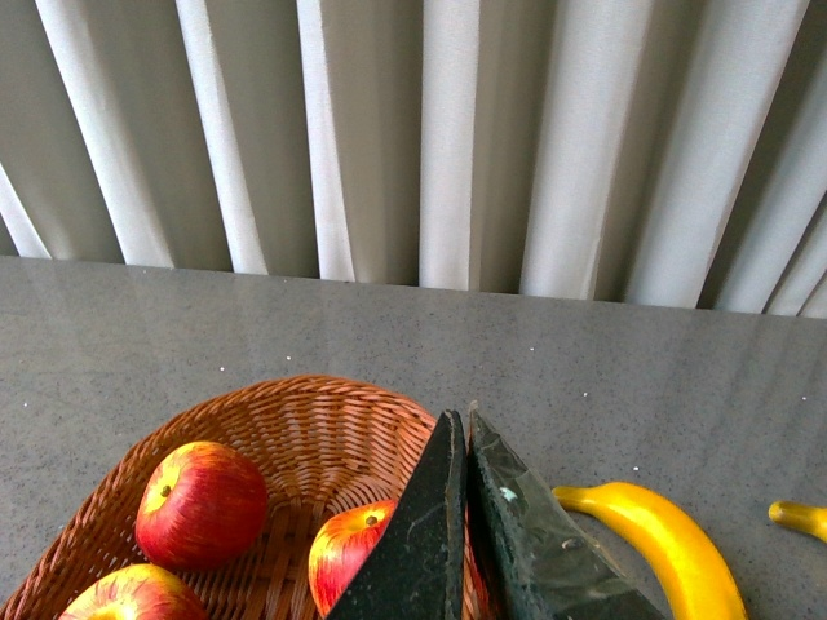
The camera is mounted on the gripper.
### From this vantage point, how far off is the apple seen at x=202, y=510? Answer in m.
It's 0.287 m away.

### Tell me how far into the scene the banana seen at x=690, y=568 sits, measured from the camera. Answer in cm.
Estimated at 31.0 cm.

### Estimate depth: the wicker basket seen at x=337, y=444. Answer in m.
It's roughly 0.398 m from the lens.

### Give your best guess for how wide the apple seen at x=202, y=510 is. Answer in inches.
Just about 2.9 in.

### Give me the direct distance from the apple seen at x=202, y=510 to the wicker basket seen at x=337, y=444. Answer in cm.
They're about 12.6 cm apart.

